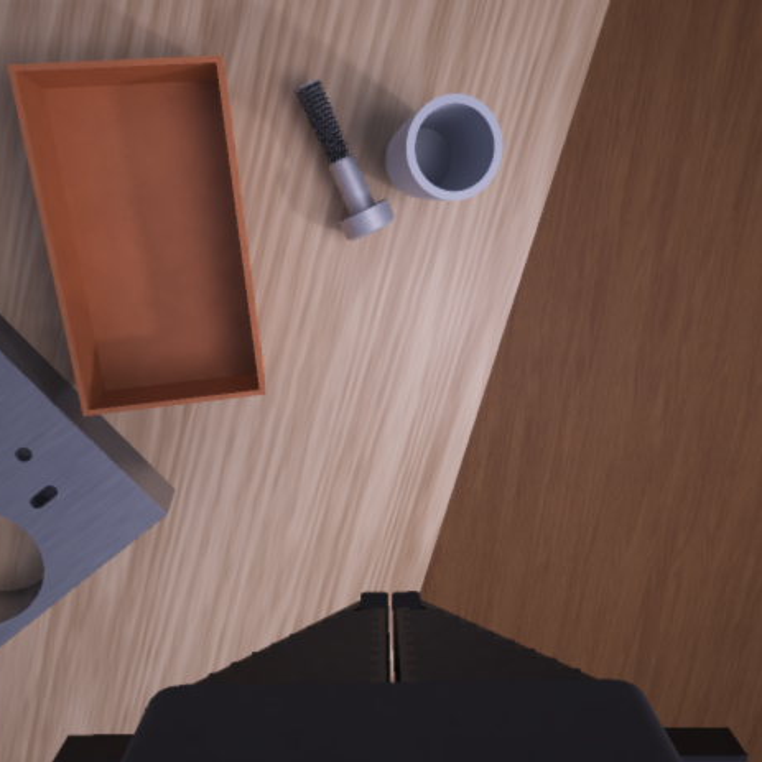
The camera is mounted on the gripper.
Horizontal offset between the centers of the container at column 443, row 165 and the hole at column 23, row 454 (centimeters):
17
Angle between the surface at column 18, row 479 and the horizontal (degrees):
0
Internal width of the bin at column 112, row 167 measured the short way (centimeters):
6
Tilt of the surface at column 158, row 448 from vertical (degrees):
90
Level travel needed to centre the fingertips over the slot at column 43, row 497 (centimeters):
10
